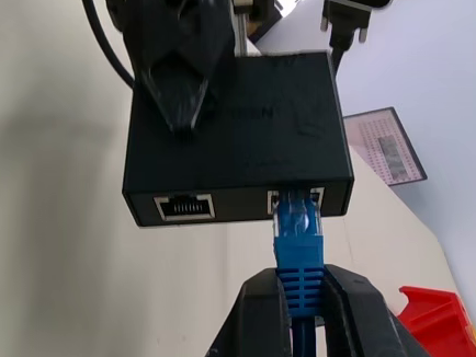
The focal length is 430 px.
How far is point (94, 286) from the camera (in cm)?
20.5
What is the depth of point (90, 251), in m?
0.214
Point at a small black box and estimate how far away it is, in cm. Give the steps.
Pixel: (273, 135)
Opposite edges: (128, 145), (344, 133)
Span in the image = sqrt((344 - 128)^2 + (145 - 133)^2) = 216 px
Physical span ≈ 5.7 cm
Depth = focal length * physical span / span in the image = 430 * 5.7 / 216 = 11.3 cm
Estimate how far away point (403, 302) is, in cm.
54.2
